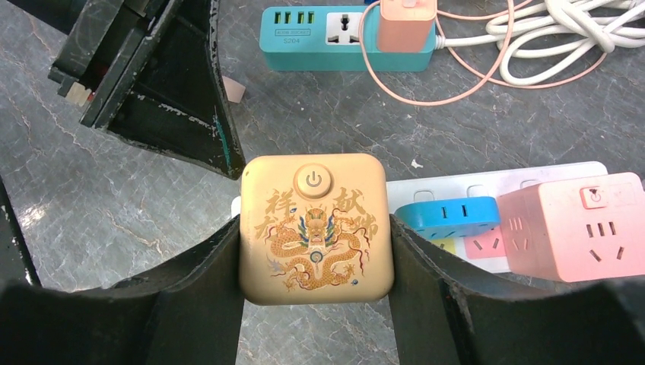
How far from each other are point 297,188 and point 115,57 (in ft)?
0.34

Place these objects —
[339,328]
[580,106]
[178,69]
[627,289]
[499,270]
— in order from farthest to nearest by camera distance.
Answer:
[580,106] → [339,328] → [499,270] → [178,69] → [627,289]

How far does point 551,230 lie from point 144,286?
0.696 ft

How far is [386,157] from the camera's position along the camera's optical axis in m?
0.30

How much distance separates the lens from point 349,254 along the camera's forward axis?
4.56 inches

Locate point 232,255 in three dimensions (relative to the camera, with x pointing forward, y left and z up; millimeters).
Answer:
(114, 31, -25)

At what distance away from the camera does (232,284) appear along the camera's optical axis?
115 millimetres

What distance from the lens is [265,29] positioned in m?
0.30

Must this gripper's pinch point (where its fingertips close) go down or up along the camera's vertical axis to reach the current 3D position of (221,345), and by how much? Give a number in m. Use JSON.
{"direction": "down", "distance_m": 0.035}

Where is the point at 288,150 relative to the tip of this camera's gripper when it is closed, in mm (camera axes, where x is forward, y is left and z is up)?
(159, 29, 48)

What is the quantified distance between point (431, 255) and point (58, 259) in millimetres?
350

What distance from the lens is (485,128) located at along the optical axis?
29.9 centimetres

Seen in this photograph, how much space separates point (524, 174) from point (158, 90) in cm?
27.0

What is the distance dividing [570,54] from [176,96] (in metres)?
0.35

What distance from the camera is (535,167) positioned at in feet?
0.87

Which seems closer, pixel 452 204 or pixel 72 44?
pixel 72 44

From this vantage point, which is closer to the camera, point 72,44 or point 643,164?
point 72,44

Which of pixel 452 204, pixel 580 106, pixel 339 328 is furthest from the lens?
pixel 580 106

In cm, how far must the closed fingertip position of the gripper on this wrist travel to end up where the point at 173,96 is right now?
9.5

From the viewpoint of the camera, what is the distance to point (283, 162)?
0.416 ft

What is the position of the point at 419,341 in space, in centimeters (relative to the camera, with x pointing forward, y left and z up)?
(9.6, -2.9, -4.6)

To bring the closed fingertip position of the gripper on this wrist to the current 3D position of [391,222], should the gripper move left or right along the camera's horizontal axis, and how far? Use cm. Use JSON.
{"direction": "right", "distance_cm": 3.0}

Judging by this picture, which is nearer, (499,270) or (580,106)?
(499,270)

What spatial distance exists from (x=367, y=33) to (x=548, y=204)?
7.86 inches

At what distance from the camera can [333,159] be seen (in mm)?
127

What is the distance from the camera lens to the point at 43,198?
0.32 meters

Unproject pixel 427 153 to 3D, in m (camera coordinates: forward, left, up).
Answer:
(0.298, -0.096, 0.027)
